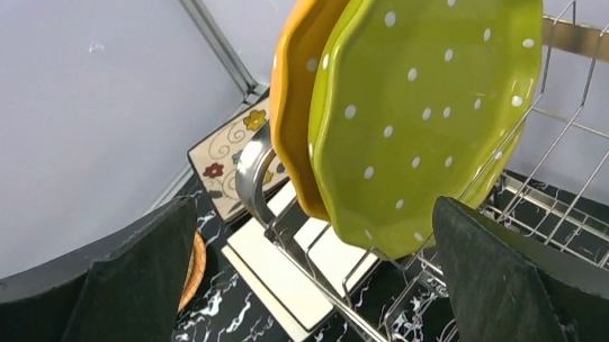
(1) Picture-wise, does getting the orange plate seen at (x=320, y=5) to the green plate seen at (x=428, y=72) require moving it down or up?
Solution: Down.
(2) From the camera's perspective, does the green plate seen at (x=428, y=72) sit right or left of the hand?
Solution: Right.
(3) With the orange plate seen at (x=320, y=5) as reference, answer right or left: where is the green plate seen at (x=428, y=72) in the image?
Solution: Right.
